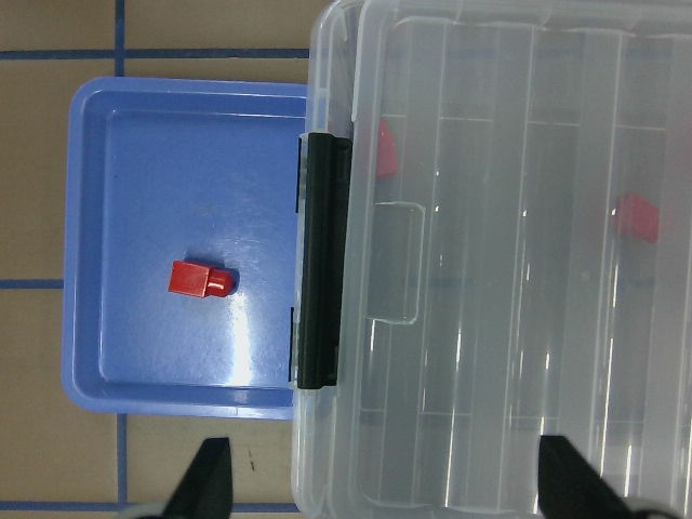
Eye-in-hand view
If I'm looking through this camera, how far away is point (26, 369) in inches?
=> Approximately 20.8 in.
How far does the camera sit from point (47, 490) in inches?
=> Looks like 20.9 in.
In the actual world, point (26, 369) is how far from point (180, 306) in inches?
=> Roughly 7.0 in.
